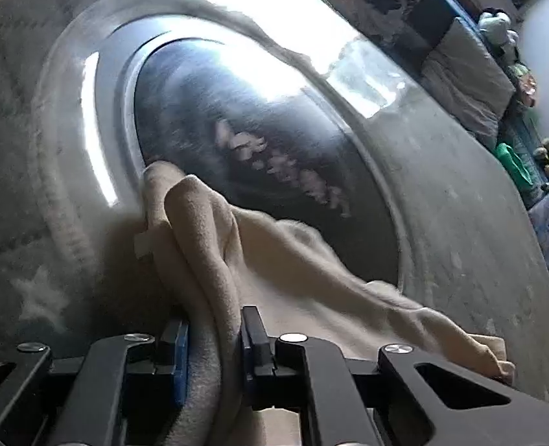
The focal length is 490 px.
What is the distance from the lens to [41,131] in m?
0.188

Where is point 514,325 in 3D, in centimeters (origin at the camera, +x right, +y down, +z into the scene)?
(26.8, 11.3, 47.6)

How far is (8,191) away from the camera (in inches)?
6.42

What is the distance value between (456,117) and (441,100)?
119 mm

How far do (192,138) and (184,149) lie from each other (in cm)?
1.2

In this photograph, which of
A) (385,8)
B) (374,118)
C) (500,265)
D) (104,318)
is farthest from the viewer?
(385,8)

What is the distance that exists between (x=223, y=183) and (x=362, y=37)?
0.434m

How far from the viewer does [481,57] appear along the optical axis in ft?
7.331

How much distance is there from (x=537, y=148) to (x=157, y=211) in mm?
2714

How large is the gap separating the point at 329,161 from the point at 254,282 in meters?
0.192

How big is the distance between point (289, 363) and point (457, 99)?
2.402 metres

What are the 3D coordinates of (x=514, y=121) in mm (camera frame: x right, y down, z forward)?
(1427, -569, 2525)

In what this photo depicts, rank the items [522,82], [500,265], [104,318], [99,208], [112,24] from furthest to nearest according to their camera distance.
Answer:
[522,82] > [500,265] > [112,24] > [99,208] > [104,318]

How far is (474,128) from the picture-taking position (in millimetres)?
2271

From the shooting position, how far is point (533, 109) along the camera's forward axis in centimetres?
266.6

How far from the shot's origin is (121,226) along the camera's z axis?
0.651 feet

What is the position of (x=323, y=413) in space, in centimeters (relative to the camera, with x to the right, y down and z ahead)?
(0.9, 3.2, 7.5)

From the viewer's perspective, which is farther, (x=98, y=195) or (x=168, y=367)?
(x=98, y=195)

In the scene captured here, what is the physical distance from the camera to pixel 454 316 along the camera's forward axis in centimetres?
37.1

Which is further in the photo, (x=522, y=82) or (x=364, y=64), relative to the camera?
(x=522, y=82)

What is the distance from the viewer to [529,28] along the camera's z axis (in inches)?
112.08

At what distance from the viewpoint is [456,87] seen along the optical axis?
2.255 metres

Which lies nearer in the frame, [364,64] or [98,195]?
[98,195]
